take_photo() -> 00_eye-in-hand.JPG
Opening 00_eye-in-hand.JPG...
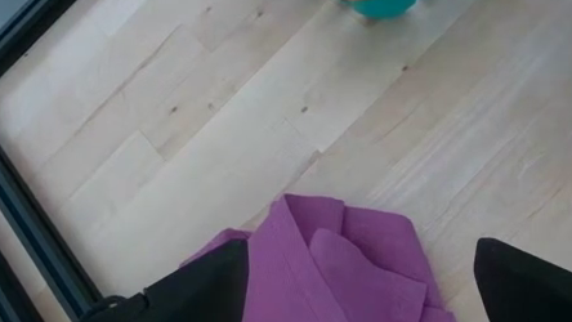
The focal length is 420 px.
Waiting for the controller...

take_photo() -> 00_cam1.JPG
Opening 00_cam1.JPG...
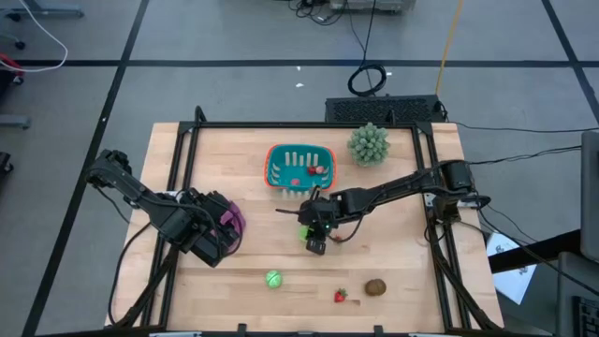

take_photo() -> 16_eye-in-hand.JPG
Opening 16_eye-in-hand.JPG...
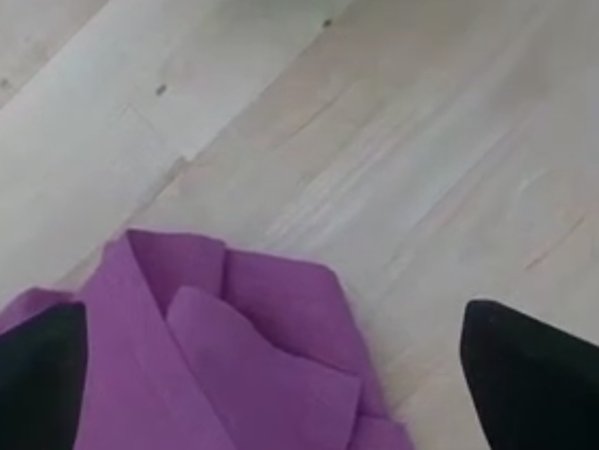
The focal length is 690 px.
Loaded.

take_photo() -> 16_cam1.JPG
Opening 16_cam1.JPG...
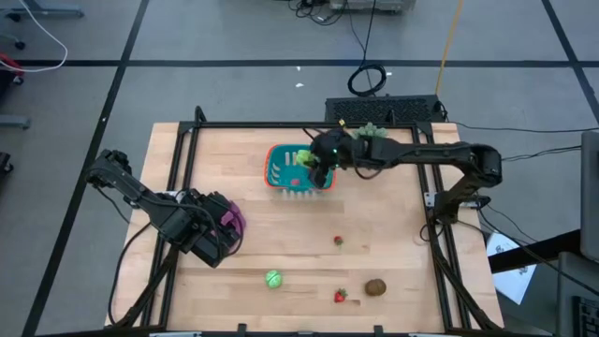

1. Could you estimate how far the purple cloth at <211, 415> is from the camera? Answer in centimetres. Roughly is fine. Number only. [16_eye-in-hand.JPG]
23
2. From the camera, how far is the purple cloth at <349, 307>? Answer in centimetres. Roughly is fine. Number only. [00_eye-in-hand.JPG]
23
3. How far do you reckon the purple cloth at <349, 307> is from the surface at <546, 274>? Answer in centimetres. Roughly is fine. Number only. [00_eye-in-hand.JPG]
17
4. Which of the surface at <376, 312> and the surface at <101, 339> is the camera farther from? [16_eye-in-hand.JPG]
surface at <376, 312>
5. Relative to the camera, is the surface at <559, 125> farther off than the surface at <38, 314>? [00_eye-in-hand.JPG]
no
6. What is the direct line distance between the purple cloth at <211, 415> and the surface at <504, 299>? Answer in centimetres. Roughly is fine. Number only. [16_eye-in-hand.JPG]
14
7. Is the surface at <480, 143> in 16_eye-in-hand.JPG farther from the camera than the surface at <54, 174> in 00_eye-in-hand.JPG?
no
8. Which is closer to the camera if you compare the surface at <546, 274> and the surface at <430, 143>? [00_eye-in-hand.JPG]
surface at <546, 274>
